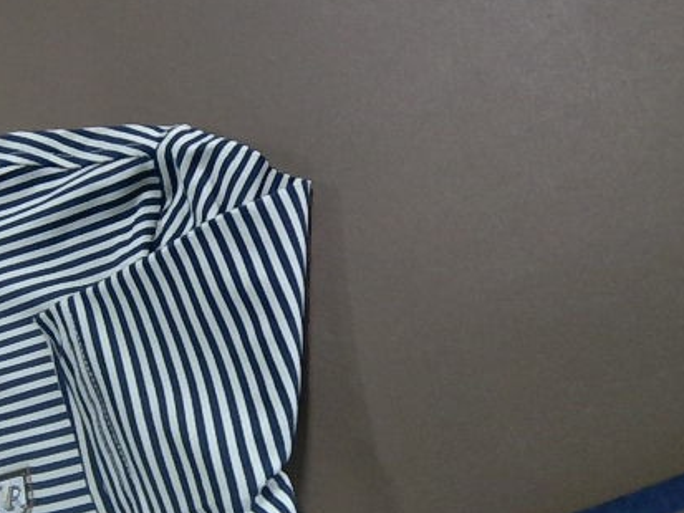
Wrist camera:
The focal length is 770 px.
Q: Give me the range from the camera to pixel (x=659, y=247). Give it in centimetres. Roughly is fine.
A: 25 cm
Q: Roughly how far is pixel (x=159, y=91) from pixel (x=85, y=381) in the actual scene, in centimetres? Roughly is fine.
A: 13 cm
Q: the depth at pixel (x=356, y=406), in centimetres? Roughly is fine.
A: 27 cm
Q: Who is nearer to the camera, pixel (x=606, y=242) or pixel (x=159, y=91)?
A: pixel (x=606, y=242)
Q: What's the range from the camera to pixel (x=471, y=96), in centimetres? Roughly is fine.
A: 28 cm
Q: How far off is pixel (x=247, y=242) from whoever took this picture, in centimetres? Roughly is fine.
A: 29 cm
Q: What's the 3D distance pixel (x=356, y=406) to pixel (x=606, y=242), in centimetres? Roughly is fine.
A: 10 cm
